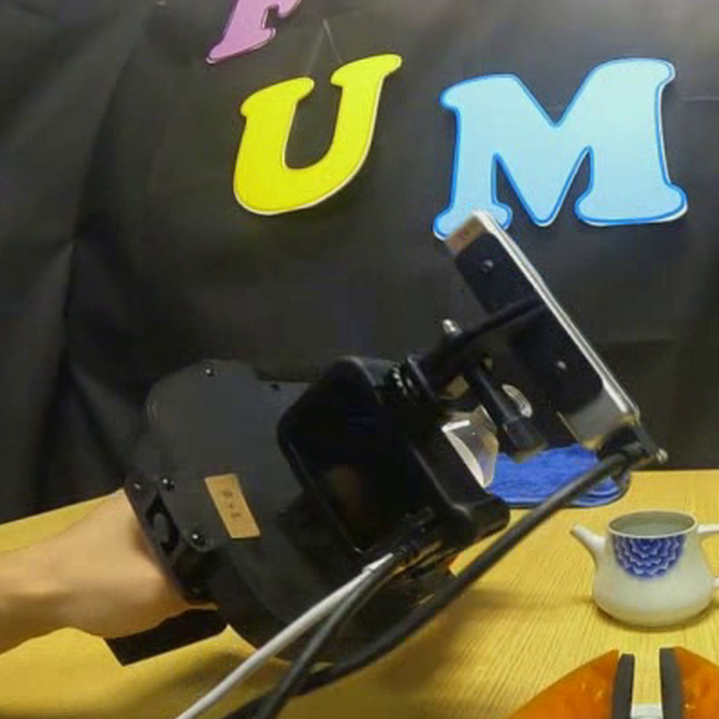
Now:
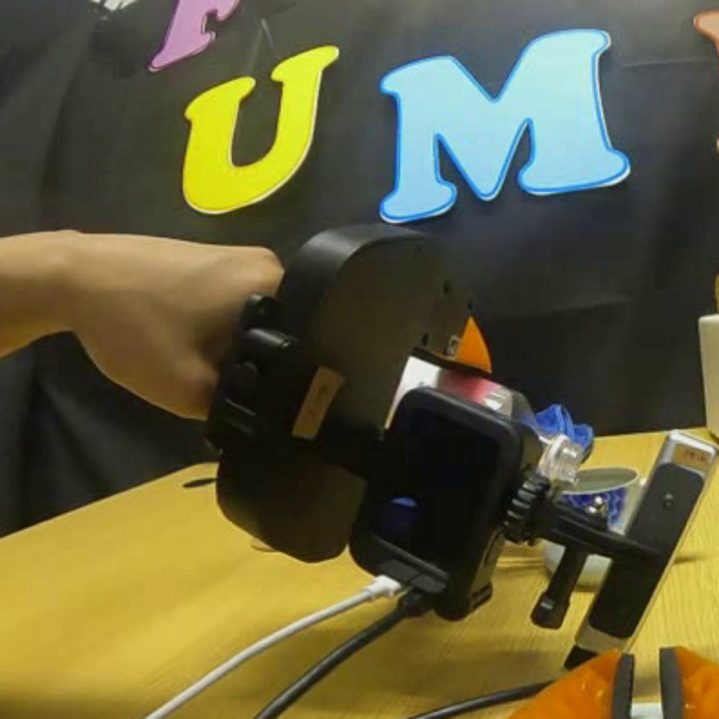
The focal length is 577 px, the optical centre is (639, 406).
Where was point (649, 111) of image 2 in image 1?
[708, 147]
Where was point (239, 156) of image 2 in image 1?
[294, 158]
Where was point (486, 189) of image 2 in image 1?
[542, 215]
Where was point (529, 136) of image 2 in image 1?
[589, 165]
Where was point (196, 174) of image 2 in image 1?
[249, 173]
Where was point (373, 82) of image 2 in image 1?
[434, 95]
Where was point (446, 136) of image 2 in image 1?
[505, 157]
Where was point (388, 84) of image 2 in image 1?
[449, 98]
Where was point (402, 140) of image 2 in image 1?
[461, 157]
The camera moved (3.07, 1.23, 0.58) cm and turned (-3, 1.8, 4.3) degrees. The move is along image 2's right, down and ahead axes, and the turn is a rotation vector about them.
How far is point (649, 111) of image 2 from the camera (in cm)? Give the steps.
Match in image 1: (708, 147)
Lens distortion: too large to triangulate
Depth by eye ≈ 71.3 cm
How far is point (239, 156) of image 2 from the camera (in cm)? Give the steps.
Match in image 1: (294, 158)
Lens distortion: too large to triangulate
Depth by eye ≈ 66.8 cm
